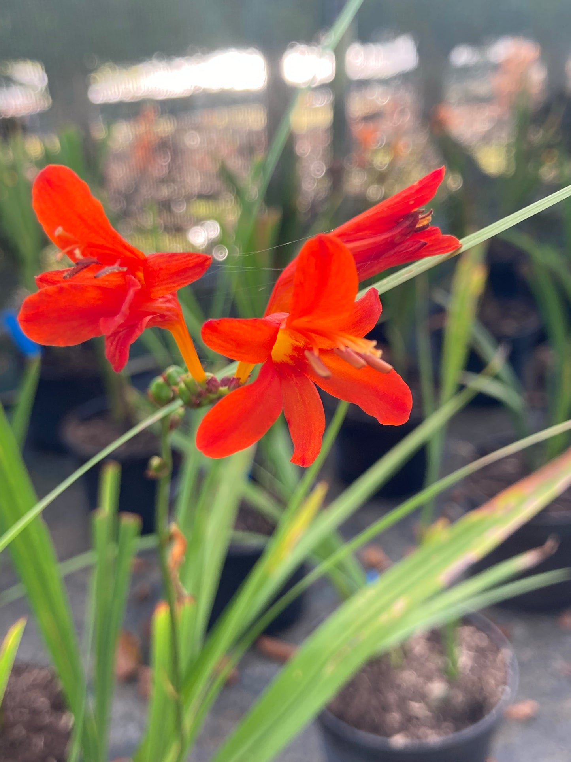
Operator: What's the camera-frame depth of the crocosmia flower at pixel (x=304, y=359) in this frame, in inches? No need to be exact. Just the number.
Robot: 10
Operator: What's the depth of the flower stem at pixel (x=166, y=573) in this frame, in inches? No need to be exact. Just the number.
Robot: 12
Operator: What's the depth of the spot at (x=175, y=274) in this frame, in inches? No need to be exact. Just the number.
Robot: 9
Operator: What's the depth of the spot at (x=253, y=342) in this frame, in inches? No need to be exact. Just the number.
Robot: 9
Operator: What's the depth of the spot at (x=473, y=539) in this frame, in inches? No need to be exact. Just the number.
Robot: 17
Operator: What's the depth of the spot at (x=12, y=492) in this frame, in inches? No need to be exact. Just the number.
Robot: 13
